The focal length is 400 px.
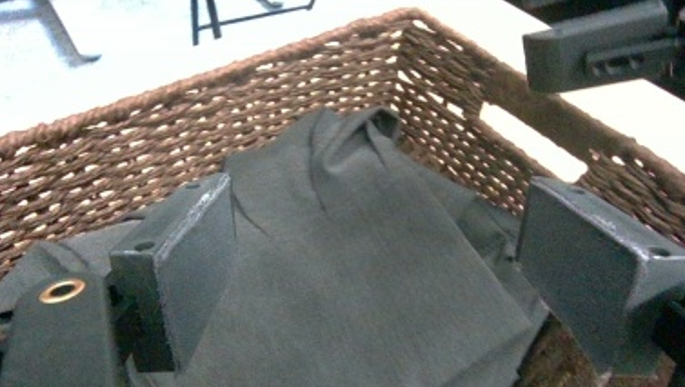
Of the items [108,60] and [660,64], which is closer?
[660,64]

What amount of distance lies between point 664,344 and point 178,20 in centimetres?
178.1

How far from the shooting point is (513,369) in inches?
8.79

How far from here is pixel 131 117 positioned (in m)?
0.212

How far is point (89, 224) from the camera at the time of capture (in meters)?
0.243

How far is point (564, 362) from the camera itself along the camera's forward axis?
0.250m

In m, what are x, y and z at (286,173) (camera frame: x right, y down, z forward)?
(-0.038, -0.014, 0.267)

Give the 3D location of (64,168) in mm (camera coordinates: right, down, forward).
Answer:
(-146, -13, 205)

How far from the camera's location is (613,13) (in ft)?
0.419

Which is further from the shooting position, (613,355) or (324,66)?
(324,66)

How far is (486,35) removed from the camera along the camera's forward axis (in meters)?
0.508

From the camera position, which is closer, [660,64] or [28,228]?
[660,64]

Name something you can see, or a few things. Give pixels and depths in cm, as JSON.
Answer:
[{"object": "cloth", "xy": [347, 315], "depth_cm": 22.8}, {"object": "wicker wall", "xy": [229, 106], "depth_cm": 25.0}]

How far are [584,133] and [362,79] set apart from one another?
0.161 m

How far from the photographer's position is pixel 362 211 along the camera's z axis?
253mm

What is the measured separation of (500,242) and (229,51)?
35.3 centimetres

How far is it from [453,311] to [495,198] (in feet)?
0.410

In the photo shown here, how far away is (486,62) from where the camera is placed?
265mm
